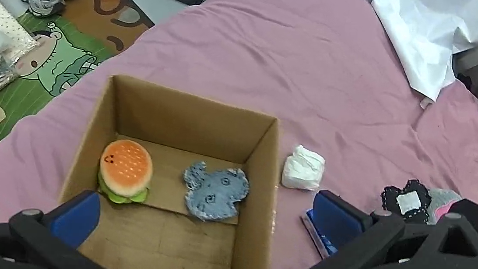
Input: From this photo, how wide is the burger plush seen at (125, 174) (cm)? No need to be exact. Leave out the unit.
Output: 5
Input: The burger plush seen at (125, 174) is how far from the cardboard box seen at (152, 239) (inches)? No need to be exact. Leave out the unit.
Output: 3
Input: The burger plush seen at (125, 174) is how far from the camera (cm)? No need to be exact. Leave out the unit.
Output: 28
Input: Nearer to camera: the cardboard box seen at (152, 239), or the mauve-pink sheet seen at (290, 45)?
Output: cardboard box
